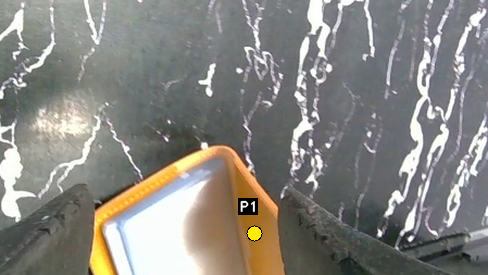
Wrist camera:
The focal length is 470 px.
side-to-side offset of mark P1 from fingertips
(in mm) Something like 33 mm to the right.
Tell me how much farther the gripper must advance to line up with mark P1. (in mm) 29 mm or so.
